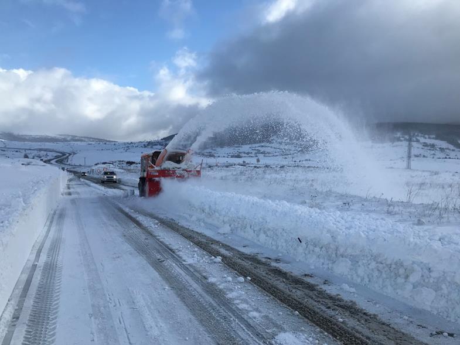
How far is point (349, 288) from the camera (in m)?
5.146
